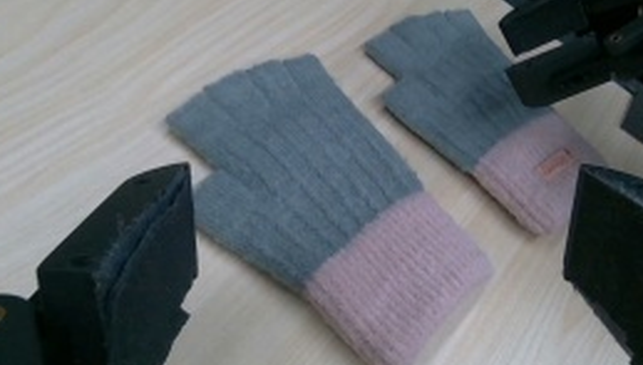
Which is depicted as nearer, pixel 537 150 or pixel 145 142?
pixel 145 142

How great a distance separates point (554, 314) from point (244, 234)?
154mm

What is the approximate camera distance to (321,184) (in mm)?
250

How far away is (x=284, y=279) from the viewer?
0.22m

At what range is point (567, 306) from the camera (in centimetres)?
26.3

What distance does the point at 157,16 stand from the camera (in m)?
0.29

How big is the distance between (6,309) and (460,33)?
1.054 ft

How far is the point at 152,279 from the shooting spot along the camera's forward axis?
8.1 centimetres

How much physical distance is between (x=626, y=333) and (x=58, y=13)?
0.29 m

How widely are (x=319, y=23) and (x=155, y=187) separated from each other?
25.6 cm

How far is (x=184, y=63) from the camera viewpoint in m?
0.28

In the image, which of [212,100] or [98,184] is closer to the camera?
[98,184]

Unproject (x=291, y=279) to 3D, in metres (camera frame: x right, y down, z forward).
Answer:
(-0.012, 0.039, 0.222)

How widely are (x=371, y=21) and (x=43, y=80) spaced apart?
7.51 inches

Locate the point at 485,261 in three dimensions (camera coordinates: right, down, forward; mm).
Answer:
(75, 36, 246)

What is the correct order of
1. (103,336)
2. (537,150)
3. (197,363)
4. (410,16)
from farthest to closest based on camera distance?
(410,16)
(537,150)
(197,363)
(103,336)

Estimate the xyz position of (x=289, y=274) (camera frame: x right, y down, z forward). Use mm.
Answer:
(-13, 37, 223)

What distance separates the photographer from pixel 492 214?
11.08 inches

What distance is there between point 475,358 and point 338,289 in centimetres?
7.2

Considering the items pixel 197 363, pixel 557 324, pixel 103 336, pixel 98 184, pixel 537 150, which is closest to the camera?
pixel 103 336

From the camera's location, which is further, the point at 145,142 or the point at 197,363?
the point at 145,142

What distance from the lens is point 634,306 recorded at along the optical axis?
8.0 centimetres

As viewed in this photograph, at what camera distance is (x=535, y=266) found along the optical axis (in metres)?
0.27
